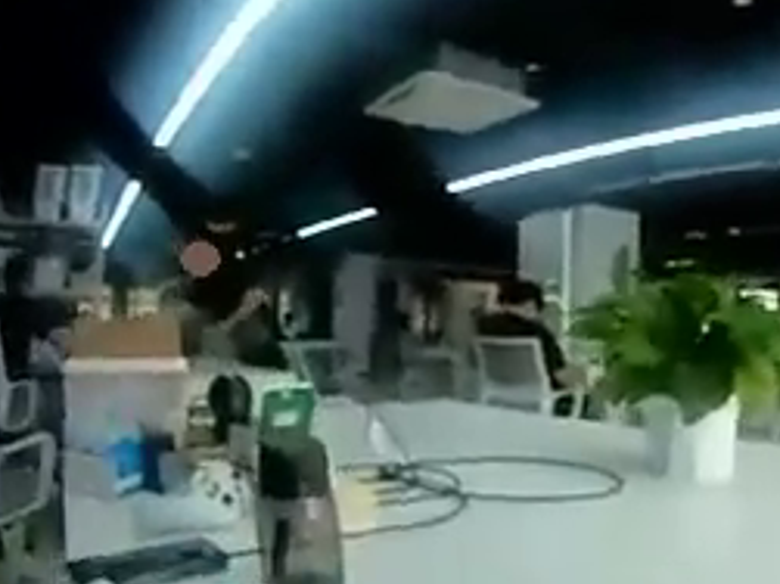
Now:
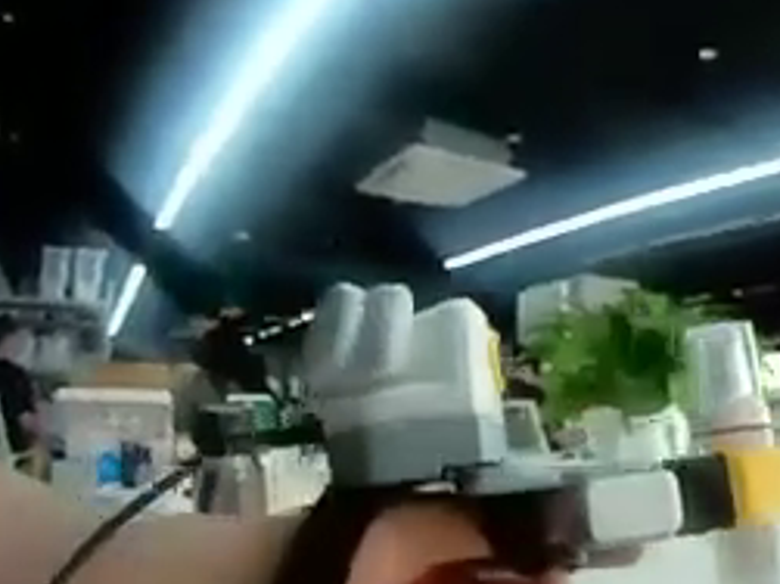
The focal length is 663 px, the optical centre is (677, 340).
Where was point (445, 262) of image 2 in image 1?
[449, 185]
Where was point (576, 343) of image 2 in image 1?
[635, 326]
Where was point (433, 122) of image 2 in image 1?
[448, 48]
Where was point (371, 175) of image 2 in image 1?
[380, 98]
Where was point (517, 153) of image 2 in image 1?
[533, 83]
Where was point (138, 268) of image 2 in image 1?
[133, 184]
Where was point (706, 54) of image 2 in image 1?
[740, 0]
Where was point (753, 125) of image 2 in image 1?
[777, 73]
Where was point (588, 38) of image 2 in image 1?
out of view
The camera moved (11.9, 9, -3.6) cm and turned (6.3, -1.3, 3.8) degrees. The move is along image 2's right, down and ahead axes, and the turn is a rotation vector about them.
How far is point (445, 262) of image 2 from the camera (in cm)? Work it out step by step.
In image 1: (449, 185)
Lens distortion: too large to triangulate
Estimated depth ~ 523.5 cm
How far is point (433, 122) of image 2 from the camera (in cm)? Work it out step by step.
In image 1: (448, 48)
Lens distortion: too large to triangulate
Estimated depth ~ 354.8 cm
